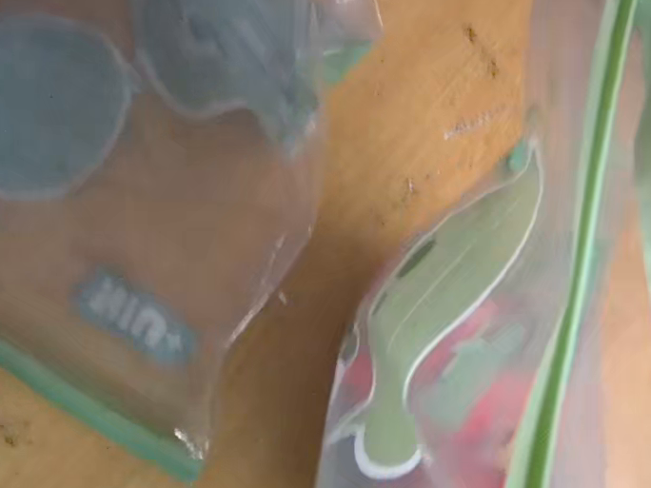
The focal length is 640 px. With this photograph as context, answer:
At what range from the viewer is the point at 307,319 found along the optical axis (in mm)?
391

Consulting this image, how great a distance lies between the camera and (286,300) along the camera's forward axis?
1.291 feet

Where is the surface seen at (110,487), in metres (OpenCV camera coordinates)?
(-0.100, 0.115, 0.348)

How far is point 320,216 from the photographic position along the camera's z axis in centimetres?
41.7

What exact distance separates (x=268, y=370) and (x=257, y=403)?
18mm

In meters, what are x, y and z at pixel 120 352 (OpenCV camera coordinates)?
(-0.099, 0.055, 0.372)

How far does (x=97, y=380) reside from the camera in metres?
0.366

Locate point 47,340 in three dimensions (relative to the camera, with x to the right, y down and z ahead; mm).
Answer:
(-131, 48, 370)

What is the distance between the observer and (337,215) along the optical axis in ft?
1.373

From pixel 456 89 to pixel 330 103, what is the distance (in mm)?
93

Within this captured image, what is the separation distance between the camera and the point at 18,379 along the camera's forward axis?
36.4 centimetres

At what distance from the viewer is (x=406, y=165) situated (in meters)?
0.439

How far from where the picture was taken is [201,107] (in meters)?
0.406

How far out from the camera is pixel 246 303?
0.390m
